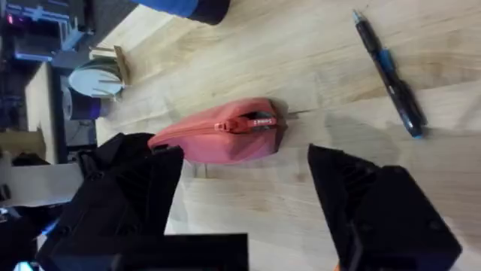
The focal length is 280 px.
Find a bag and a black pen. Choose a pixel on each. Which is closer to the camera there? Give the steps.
Bag: at (231, 134), depth ~ 32.3 cm
Black pen: at (400, 92), depth ~ 26.1 cm
Compare the depths: 26.1 < 32.3
Closer to the camera: black pen
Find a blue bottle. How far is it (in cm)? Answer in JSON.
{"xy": [206, 11], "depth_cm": 41.8}
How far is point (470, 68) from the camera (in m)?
0.23
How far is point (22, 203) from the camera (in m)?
0.35
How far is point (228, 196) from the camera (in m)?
0.46
